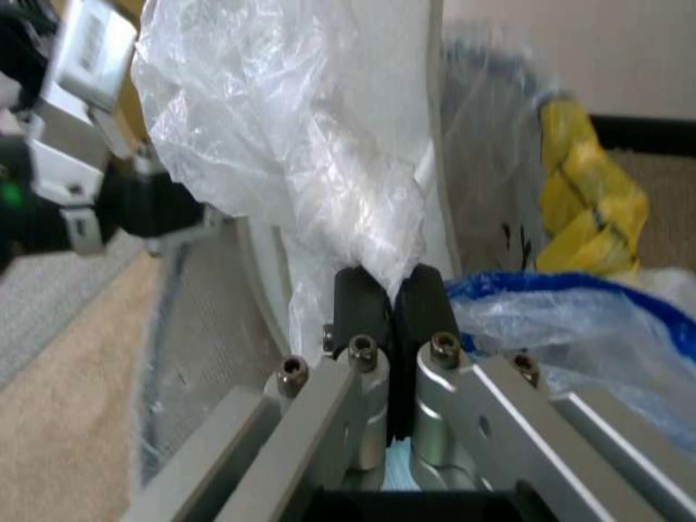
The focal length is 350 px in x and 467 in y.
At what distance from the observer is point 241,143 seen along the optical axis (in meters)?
0.143

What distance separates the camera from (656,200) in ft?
2.098

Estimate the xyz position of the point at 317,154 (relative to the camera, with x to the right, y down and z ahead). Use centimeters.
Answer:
(-1.2, -3.0, 13.8)

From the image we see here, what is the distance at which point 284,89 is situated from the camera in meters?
0.141

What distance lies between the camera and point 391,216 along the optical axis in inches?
5.14

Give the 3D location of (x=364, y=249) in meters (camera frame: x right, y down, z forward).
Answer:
(0.006, -0.002, 0.133)

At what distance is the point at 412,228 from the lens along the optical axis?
0.128m

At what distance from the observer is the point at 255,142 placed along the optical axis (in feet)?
0.472

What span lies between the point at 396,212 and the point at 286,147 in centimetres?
4.9

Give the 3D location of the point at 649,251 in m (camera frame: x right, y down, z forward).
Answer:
(0.509, -0.005, 0.589)

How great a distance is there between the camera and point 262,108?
0.143 meters

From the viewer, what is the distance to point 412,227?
0.128 m

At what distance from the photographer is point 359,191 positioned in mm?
134
